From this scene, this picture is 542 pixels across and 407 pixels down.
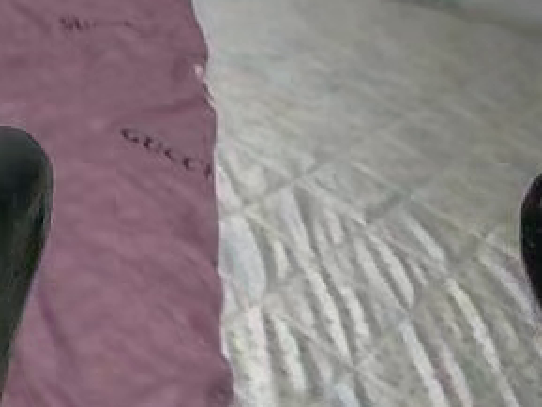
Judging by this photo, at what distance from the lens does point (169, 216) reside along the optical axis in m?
0.67

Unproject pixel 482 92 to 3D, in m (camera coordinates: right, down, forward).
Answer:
(0.324, -0.171, 1.171)

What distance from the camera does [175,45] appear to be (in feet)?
3.01

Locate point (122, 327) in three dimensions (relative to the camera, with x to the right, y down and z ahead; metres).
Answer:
(-0.106, 0.087, 0.547)

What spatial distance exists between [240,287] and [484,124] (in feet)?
1.84

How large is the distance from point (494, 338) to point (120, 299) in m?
0.34

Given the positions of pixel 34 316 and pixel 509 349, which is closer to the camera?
pixel 34 316

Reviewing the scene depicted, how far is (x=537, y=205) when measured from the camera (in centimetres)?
9.9

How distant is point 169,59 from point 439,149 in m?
0.36

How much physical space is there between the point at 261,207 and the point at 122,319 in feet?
0.79

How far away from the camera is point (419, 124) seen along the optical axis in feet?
3.32

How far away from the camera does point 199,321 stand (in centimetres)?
57.4

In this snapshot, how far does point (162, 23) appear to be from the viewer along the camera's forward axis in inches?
37.52

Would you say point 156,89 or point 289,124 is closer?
point 156,89

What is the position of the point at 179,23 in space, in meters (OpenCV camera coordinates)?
(-0.120, -0.235, 0.973)

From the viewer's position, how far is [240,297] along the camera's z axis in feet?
2.13

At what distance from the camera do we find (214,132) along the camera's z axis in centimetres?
82.5

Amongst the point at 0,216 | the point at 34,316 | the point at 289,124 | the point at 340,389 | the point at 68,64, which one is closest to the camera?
the point at 0,216

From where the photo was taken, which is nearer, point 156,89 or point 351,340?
point 351,340

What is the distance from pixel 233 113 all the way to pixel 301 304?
30.4cm

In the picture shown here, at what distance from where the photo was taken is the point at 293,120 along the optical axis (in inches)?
36.17

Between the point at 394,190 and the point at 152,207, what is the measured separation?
1.006 ft

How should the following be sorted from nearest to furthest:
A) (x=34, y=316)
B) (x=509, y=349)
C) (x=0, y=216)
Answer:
(x=0, y=216) → (x=34, y=316) → (x=509, y=349)
